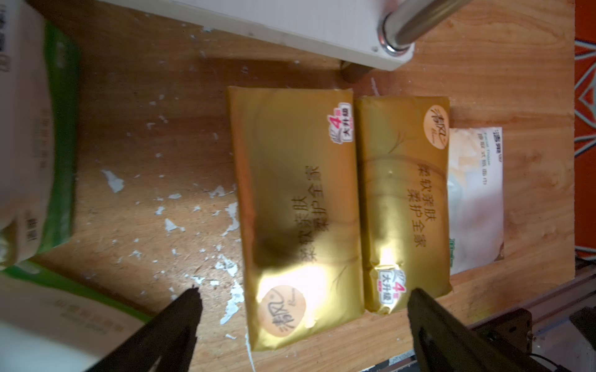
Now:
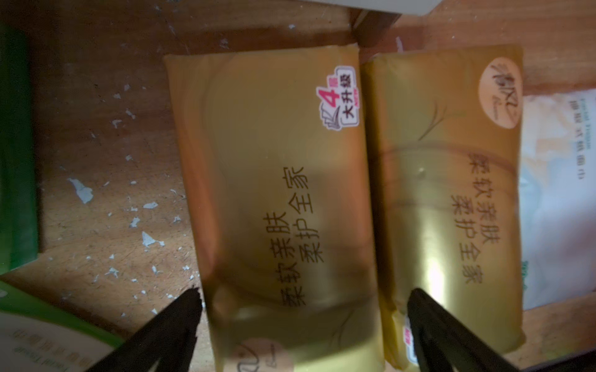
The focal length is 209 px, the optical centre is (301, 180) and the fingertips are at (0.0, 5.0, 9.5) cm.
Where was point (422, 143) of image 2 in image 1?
[390, 155]
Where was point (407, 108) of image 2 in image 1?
[382, 133]
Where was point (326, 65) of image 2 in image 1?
[333, 101]
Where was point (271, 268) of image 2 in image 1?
[295, 234]
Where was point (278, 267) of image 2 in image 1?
[299, 233]
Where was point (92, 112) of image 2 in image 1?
[129, 114]
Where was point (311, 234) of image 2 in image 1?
[321, 212]
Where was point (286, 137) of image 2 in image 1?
[307, 146]
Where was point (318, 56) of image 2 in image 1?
[329, 95]
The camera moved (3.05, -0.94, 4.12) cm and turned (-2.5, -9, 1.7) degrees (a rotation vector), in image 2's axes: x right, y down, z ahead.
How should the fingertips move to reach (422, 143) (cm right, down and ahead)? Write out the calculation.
In image 1: (390, 155)
Lens distortion: small
With the camera's turn undone = (390, 155) rotated by (2.5, 9, -1.7) degrees = (432, 140)
Parallax in x = 432 - 422 = 10 px
Pixels from centre = 432 - 301 = 131 px
Depth = (focal length * move right - pixels from centre * move ahead) / parallax = (209 * 3.05 - 131 * 4.12) / 10 = (637.45 - 539.72) / 10 = 97.73 / 10 = 9.8 cm
Right of the camera = (x - centre x) * depth / focal length = (422 - 301) * 9.8 / 209 = 5.7 cm
Down from the camera = (y - centre y) * depth / focal length = (143 - 180) * 9.8 / 209 = -1.7 cm
Offset = (right, down, depth) - fingertips = (5.7, -1.7, 9.8) - (0.0, 5.0, 9.5) = (5.7, -6.7, 0.3) cm
If I closed now, would that point be between the fingertips? no
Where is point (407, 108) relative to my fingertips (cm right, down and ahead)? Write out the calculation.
In image 1: (382, 133)
Lens distortion: small
With the camera's turn undone = (382, 133) rotated by (2.5, 9, -1.7) degrees = (422, 116)
Parallax in x = 422 - 407 = 15 px
Pixels from centre = 422 - 301 = 121 px
Depth = (focal length * move right - pixels from centre * move ahead) / parallax = (209 * 3.05 - 121 * 4.12) / 15 = (637.45 - 498.52) / 15 = 138.93 / 15 = 9.3 cm
Right of the camera ≈ 4.8 cm
Down from the camera ≈ -2.9 cm
Offset = (right, down, depth) - fingertips = (4.8, -2.9, 9.3) - (0.0, 5.0, 9.5) = (4.8, -7.9, -0.2) cm
If I closed now, would that point be between the fingertips? no
